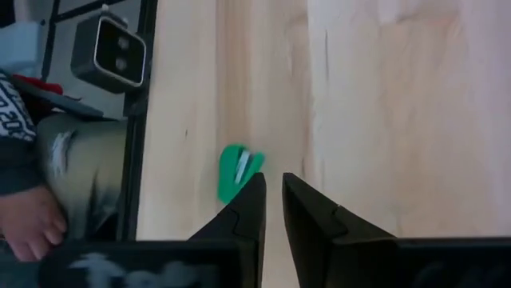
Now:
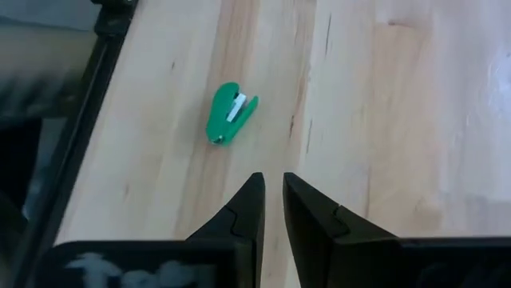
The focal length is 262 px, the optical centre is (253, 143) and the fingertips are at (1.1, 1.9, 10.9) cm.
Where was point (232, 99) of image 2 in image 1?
[237, 160]
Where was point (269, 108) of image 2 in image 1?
[275, 159]
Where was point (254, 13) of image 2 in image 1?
[247, 59]
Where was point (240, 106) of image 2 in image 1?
[245, 164]
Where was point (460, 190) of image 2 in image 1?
out of view
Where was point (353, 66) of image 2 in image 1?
[360, 85]
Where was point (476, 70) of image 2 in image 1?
out of view
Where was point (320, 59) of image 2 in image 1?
[323, 89]
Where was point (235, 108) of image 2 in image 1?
[241, 168]
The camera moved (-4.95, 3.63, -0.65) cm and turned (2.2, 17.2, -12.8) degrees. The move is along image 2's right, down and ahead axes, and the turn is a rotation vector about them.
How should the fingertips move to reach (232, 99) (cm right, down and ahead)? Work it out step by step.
In image 1: (237, 160)
Lens distortion: small
Without the rotation = (237, 160) rotated by (-2.2, -17.2, 12.8) degrees = (150, 158)
Shift in x = 150 - 232 = -82 px
Pixels from centre = 150 - 253 = -103 px
Depth = (focal length · move right - pixels from centre · move ahead) / shift = (262 · (-4.95) - (-103) · (-0.65)) / (-82) = (-1296.9 - 66.95) / (-82) = -1363.85 / (-82) = 16.6 cm
Right of the camera = (x - centre x) · depth / focal length = (232 - 253) · 16.6 / 262 = -1.3 cm
Down from the camera = (y - centre y) · depth / focal length = (99 - 143) · 16.6 / 262 = -2.8 cm
Offset = (right, down, depth) - fingertips = (-1.3, -2.8, 16.6) - (1.1, 1.9, 10.9) = (-2.4, -4.7, 5.7) cm
Would the fingertips close on that exact spot? no
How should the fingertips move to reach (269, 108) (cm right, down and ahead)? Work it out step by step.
In image 1: (275, 159)
Lens distortion: small
Without the rotation = (275, 159) rotated by (-2.2, -17.2, 12.8) degrees = (191, 165)
Shift in x = 191 - 269 = -78 px
Pixels from centre = 191 - 253 = -62 px
Depth = (focal length · move right - pixels from centre · move ahead) / shift = (262 · (-4.95) - (-62) · (-0.65)) / (-78) = (-1296.9 - 40.3) / (-78) = -1337.2 / (-78) = 17.1 cm
Right of the camera = (x - centre x) · depth / focal length = (269 - 253) · 17.1 / 262 = 1.0 cm
Down from the camera = (y - centre y) · depth / focal length = (108 - 143) · 17.1 / 262 = -2.3 cm
Offset = (right, down, depth) - fingertips = (1.0, -2.3, 17.1) - (1.1, 1.9, 10.9) = (-0.1, -4.2, 6.2) cm
Would the fingertips close on that exact spot? no
